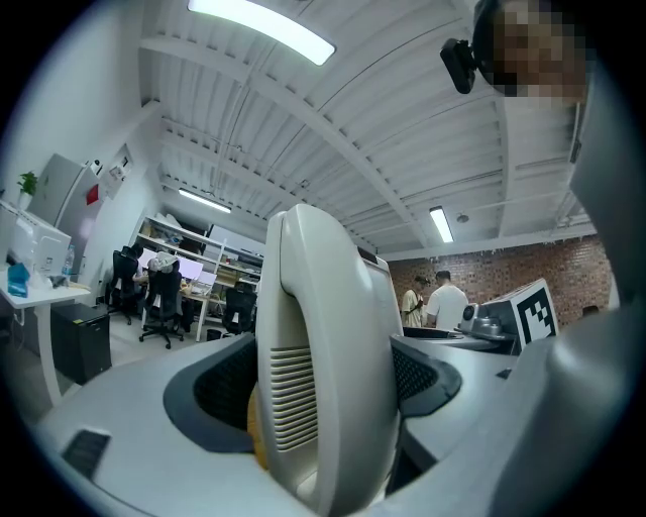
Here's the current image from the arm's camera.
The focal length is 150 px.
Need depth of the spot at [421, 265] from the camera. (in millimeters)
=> Roughly 3190 millimeters.
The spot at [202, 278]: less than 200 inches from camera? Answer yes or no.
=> Yes.
